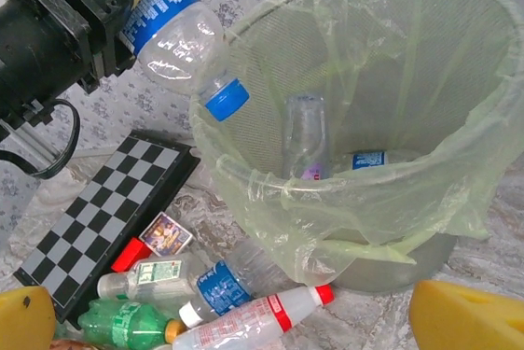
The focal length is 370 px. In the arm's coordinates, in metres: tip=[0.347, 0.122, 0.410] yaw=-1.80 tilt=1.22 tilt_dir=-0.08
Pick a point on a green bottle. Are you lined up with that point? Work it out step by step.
Green bottle: at (124, 324)
Where the gripper would land, going straight down: below the picture
Gap right in the picture: about -0.283 m
Gap up in the picture: about 0.135 m
Picture right, in the arm's axes = (cos(yaw), sin(yaw)) = (cos(-1.80), sin(-1.80)) = (-0.227, -0.974)
Picture up, in the arm's axes = (-sin(yaw), cos(yaw)) = (0.974, -0.227)
Move = gap right * picture right + gap up * picture up = -0.283 * (-0.227, -0.974) + 0.135 * (0.974, -0.227) = (0.196, 0.245) m
Target = tip + move = (0.347, 0.122) + (0.196, 0.245) = (0.543, 0.367) m
Length of the move = sqrt(0.196^2 + 0.245^2) = 0.314 m
Lined up (within 0.02 m)? 0.314 >= 0.02, so no
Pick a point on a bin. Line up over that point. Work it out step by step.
Bin: at (409, 50)
Where the gripper would land, going straight down: below the picture
Gap right in the picture: about 0.139 m
Gap up in the picture: about 0.314 m
Picture right, in the arm's axes = (cos(yaw), sin(yaw)) = (cos(-1.80), sin(-1.80)) = (-0.227, -0.974)
Picture up, in the arm's axes = (-sin(yaw), cos(yaw)) = (0.974, -0.227)
Move = gap right * picture right + gap up * picture up = 0.139 * (-0.227, -0.974) + 0.314 * (0.974, -0.227) = (0.274, -0.207) m
Target = tip + move = (0.347, 0.122) + (0.274, -0.207) = (0.621, -0.085) m
Length of the move = sqrt(0.274^2 + (-0.207)^2) = 0.343 m
Lined up before the move (within 0.02 m)? 0.343 >= 0.02, so no
